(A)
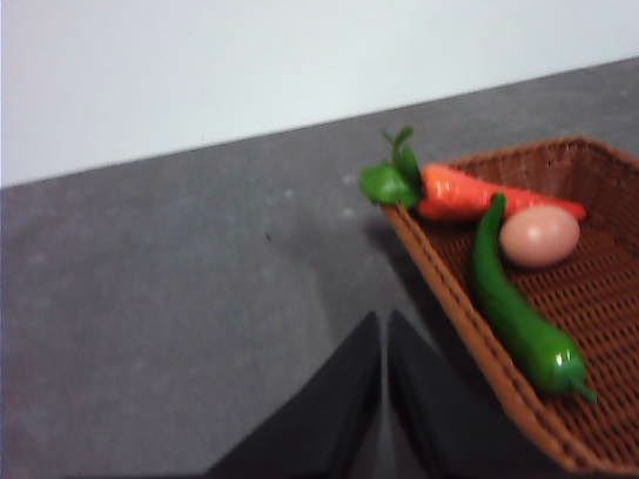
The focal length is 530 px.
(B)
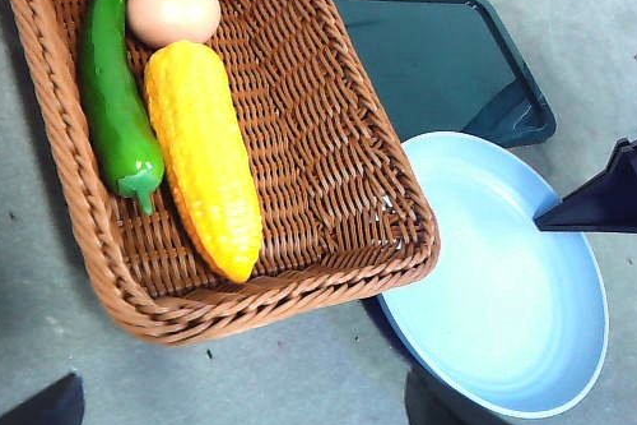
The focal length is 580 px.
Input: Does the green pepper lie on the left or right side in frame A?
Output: right
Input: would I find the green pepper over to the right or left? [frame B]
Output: left
